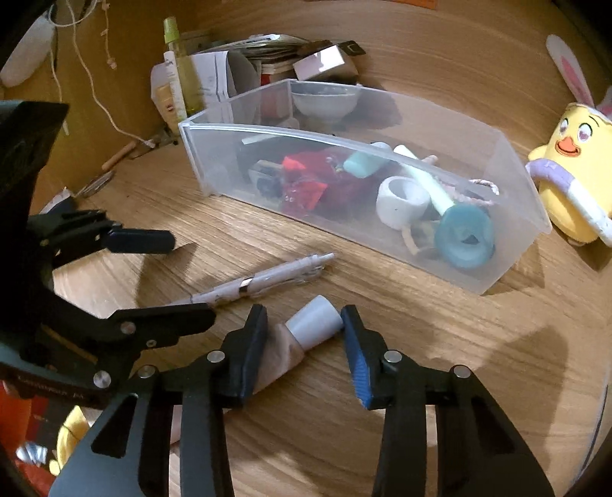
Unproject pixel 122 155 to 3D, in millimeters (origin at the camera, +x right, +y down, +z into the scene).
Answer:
(-339, -186, 321)

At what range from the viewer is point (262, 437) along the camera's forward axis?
0.089 m

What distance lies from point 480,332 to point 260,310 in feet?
0.442

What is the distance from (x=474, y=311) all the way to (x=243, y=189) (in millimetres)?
192

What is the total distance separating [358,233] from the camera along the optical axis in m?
0.153

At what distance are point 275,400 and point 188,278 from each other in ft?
0.329

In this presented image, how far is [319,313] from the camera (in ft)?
0.365

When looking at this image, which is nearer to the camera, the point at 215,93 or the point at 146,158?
the point at 215,93

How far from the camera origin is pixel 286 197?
16.3 cm

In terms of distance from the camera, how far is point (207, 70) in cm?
23.1

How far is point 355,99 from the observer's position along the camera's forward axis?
0.213 meters

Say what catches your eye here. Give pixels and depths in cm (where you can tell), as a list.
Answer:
- white cable (103, 107)
- yellow-green bottle (180, 73): 22.9 cm
- white cap (314, 326): 10.9 cm

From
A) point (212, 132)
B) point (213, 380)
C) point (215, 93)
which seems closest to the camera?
point (213, 380)

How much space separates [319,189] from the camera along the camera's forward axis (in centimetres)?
14.1

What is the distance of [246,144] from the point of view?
139 millimetres

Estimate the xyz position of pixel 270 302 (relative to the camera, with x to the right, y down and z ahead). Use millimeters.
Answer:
(-19, 29, 138)

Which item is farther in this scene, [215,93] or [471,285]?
[215,93]

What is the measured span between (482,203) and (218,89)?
31.8 centimetres
